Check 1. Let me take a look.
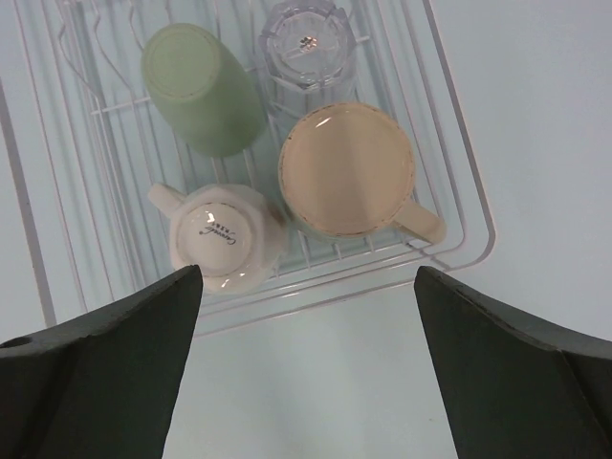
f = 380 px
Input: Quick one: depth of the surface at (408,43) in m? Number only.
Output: 0.347
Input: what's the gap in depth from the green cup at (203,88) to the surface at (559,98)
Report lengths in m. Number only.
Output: 0.111
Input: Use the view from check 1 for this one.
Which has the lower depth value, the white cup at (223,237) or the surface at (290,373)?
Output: white cup at (223,237)
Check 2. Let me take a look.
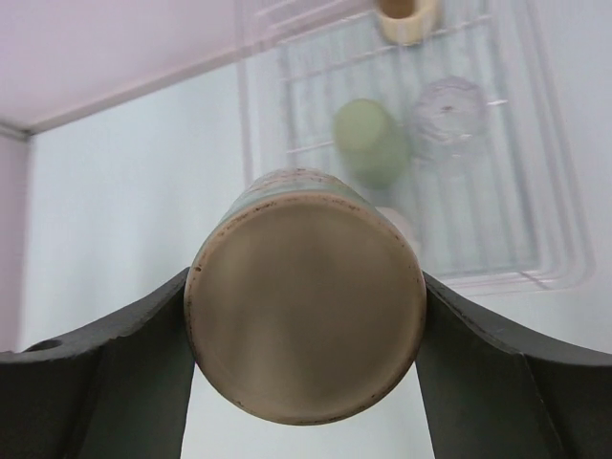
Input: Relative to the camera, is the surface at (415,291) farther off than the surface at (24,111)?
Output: No.
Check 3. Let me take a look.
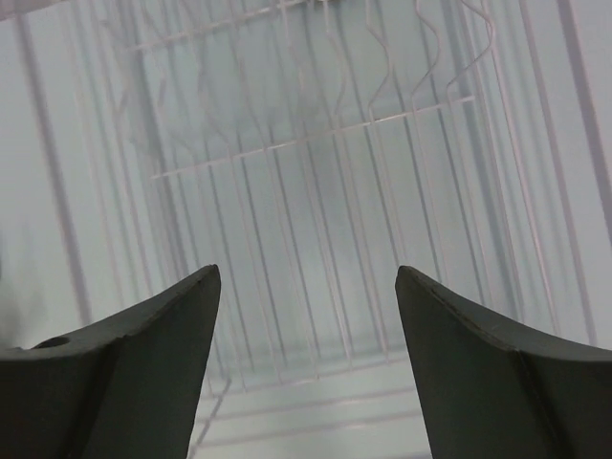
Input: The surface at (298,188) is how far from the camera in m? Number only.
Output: 0.317
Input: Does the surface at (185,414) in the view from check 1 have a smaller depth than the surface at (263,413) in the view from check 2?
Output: No.
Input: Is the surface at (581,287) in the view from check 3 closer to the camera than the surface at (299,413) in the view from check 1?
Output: Yes.
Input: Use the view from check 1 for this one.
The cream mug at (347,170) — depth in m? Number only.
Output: 0.207
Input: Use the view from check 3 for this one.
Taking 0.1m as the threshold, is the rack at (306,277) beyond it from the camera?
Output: Yes.
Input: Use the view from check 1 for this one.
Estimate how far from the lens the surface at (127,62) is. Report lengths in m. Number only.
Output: 0.360
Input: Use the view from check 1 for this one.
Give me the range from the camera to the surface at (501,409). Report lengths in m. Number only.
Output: 0.084
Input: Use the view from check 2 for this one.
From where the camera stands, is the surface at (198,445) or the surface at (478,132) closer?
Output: surface at (478,132)
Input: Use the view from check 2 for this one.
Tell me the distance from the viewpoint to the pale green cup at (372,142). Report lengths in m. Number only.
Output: 0.349
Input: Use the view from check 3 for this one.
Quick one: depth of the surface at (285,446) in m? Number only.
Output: 0.325
